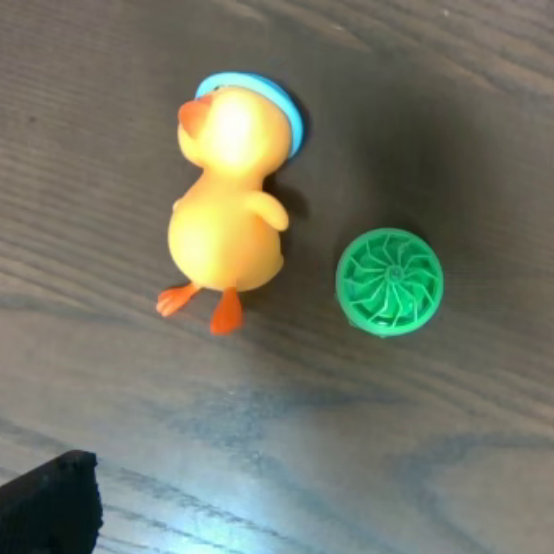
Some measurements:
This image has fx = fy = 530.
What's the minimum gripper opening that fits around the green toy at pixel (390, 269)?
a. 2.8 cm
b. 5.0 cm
b.
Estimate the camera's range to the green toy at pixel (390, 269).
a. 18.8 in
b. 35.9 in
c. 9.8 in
c.
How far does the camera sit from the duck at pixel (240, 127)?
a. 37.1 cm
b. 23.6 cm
b.
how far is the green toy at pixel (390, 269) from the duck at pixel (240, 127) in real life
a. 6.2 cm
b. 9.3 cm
b.
